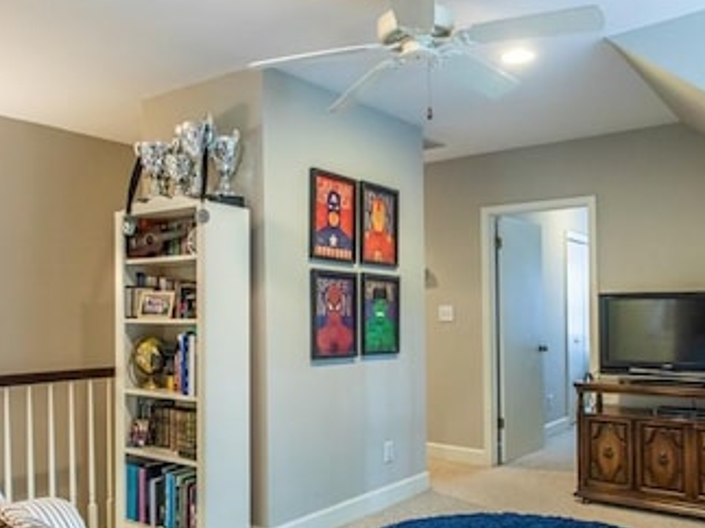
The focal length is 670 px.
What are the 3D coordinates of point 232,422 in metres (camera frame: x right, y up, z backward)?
(-0.58, -0.77, -3.23)

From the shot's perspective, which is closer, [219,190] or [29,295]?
[219,190]

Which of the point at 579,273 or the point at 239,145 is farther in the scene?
the point at 579,273

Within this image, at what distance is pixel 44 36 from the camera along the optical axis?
295 centimetres

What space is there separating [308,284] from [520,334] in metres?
2.60

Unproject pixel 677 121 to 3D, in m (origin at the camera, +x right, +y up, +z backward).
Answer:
(2.12, 0.93, -4.51)

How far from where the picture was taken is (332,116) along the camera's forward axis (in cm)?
384

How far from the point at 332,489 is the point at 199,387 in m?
1.07

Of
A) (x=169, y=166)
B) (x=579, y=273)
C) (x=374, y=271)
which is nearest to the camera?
(x=169, y=166)

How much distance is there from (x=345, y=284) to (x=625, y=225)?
7.13ft

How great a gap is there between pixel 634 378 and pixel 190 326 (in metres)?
2.75

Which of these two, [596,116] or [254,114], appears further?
[596,116]

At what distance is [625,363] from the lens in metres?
4.33

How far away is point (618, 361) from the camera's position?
436 cm

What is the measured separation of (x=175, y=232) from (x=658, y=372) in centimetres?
303

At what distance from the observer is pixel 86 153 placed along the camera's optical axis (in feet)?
15.1

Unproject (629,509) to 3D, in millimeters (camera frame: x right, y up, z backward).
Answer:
(1644, -1464, -4046)

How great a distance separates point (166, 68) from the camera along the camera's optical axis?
3.41 meters

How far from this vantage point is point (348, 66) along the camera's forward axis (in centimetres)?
343

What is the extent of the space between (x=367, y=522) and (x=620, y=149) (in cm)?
305

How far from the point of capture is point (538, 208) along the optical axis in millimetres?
5178

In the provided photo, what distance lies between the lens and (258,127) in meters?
3.42

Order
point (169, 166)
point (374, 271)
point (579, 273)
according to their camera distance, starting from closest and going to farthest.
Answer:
point (169, 166), point (374, 271), point (579, 273)
